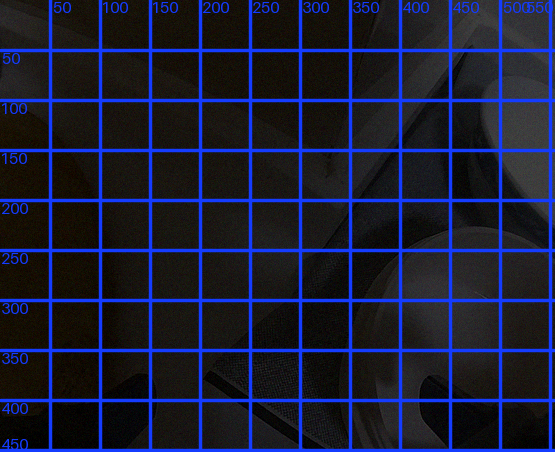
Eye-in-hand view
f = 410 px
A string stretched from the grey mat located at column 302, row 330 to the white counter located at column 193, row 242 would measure 67 millimeters.
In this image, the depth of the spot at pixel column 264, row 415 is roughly 152 millimeters.
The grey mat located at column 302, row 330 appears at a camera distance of 172 millimeters.
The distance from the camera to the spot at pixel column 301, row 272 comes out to 188 millimeters.
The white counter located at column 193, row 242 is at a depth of 193 millimeters.
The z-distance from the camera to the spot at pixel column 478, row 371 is 167 millimeters.
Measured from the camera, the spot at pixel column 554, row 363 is 147 millimeters away.
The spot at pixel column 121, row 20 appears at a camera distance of 162 millimeters.
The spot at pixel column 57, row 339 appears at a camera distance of 150 millimeters.
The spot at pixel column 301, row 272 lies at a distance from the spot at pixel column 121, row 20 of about 148 millimeters.
